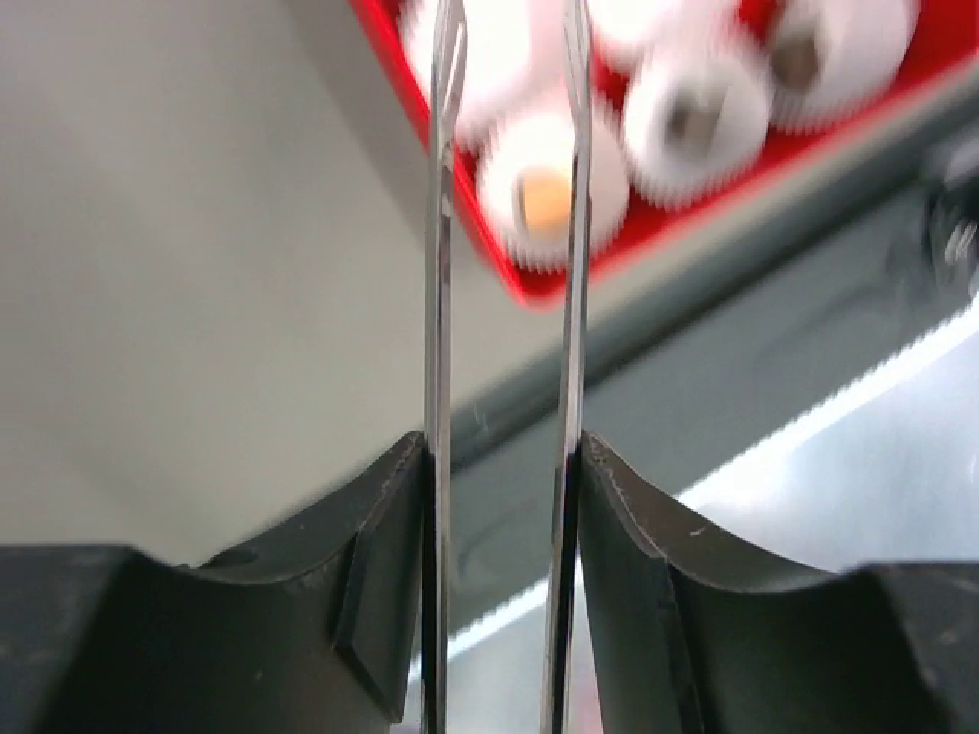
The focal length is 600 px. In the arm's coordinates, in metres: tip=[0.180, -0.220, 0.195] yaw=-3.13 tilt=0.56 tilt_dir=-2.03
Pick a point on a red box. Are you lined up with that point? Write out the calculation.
Red box: pixel (946, 38)
Where the gripper would land: (410, 283)
Error right in the picture ≈ 0.255 m
Error up in the picture ≈ 0.112 m
Picture right, in the arm's axes = (cos(yaw), sin(yaw)) = (cos(-3.13), sin(-3.13)) = (-1.000, -0.012)
Picture up, in the arm's axes = (-sin(yaw), cos(yaw)) = (0.012, -1.000)
Move = error right × picture right + error up × picture up = 0.255 × (-1.000, -0.012) + 0.112 × (0.012, -1.000) = (-0.254, -0.115) m
New position = tip + move = (0.180, -0.220) + (-0.254, -0.115) = (-0.074, -0.335) m
Length of the move = √((-0.254)² + (-0.115)²) = 0.279 m
Lined up (within 0.02 m)? 0.279 ≥ 0.02, so no
